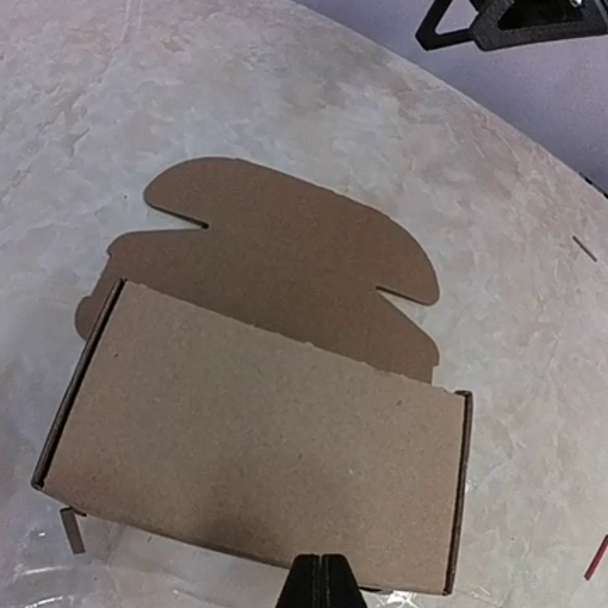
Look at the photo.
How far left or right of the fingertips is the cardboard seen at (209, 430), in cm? left by 2.6
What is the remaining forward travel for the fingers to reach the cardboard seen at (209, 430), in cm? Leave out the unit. 3.3
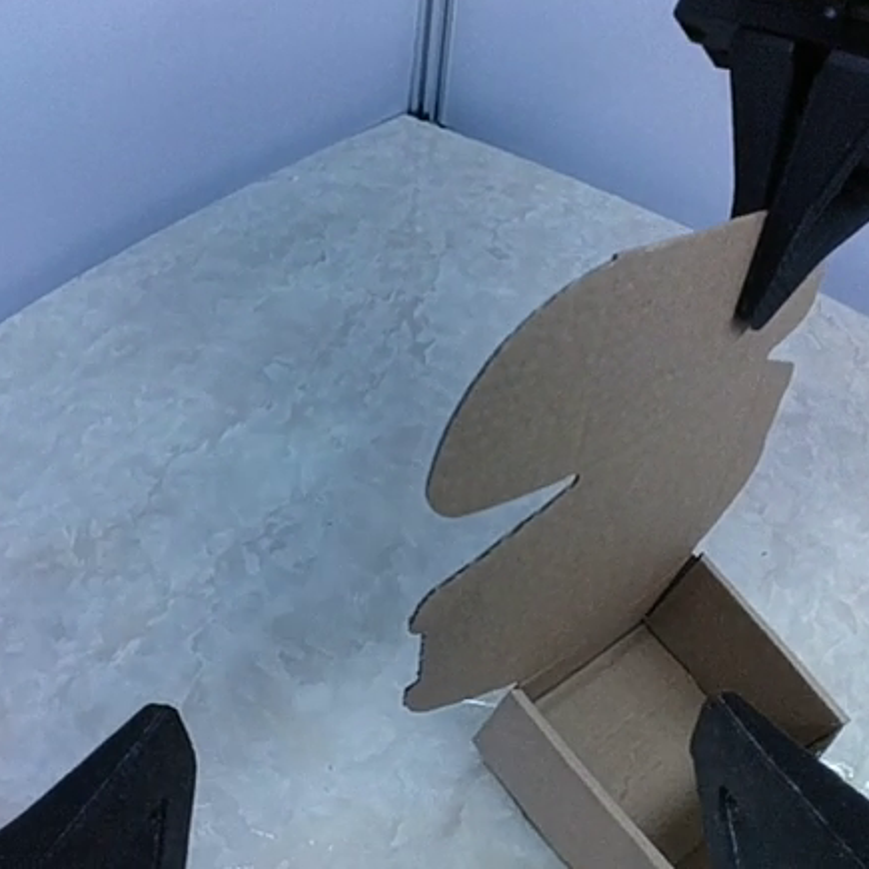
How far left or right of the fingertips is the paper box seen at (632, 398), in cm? right by 4.8
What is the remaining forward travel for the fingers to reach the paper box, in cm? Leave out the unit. 8.7
